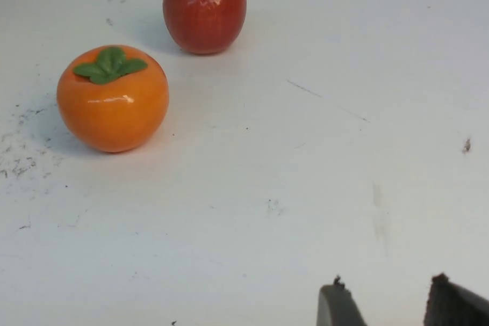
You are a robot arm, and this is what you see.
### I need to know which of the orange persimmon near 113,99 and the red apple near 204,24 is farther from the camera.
The red apple

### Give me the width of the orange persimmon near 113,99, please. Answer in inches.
Around 3.2 in

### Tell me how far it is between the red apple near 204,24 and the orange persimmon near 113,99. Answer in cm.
Around 15.6 cm

